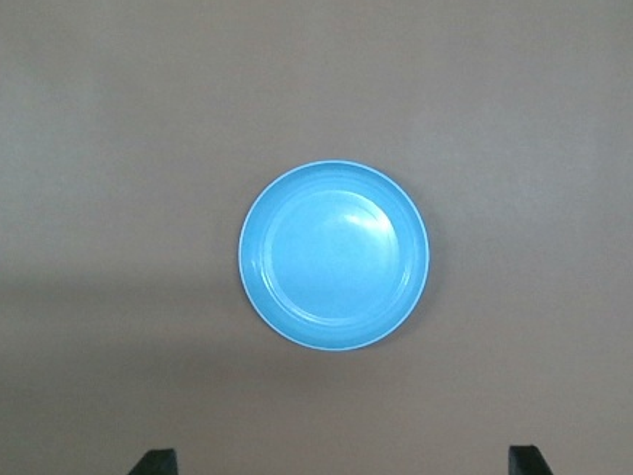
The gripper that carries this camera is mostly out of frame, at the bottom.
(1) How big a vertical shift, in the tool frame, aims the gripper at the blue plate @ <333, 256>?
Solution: 0.1 inches up in the wrist view.
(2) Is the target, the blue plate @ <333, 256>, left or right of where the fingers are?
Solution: From what I can see, left.
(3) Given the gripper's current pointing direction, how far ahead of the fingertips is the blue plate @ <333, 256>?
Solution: 17.3 inches ahead.
